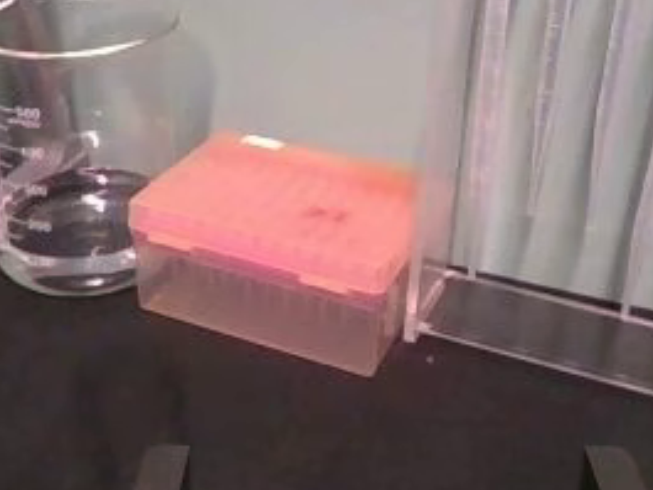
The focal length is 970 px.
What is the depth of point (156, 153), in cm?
42.7
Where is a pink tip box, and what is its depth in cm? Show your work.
Pixel: (274, 242)
Endpoints: (131, 216), (405, 277)
Size in the image = √((405 - 131)² + (277 - 216)²) = 281 px
Real size ≈ 11.7 cm
Distance = focal length × real size / size in the image = 970 × 11.7 / 281 = 40.4 cm
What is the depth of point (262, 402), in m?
0.374
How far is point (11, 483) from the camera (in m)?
0.333
